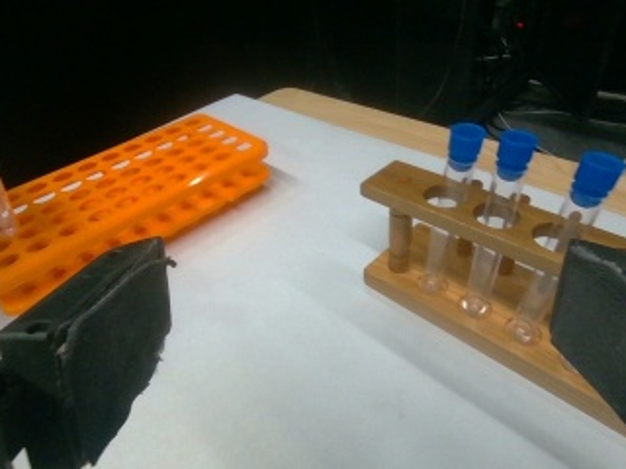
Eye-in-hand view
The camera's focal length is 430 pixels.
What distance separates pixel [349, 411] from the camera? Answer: 23 cm
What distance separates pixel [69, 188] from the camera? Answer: 37 cm
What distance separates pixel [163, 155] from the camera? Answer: 39 cm
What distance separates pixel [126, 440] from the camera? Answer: 23 cm
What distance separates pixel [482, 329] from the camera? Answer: 25 cm
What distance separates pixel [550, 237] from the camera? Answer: 20 cm
